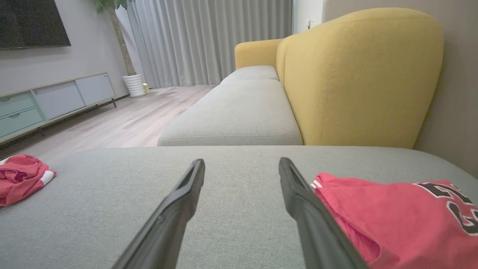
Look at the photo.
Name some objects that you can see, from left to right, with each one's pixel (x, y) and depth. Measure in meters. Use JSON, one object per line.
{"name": "potted plant", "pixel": [133, 81], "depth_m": 3.229}
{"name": "gray curtain", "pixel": [179, 42], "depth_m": 3.554}
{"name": "yellow and gray sofa", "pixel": [370, 77], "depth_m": 0.462}
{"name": "red jersey", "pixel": [431, 224], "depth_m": 0.198}

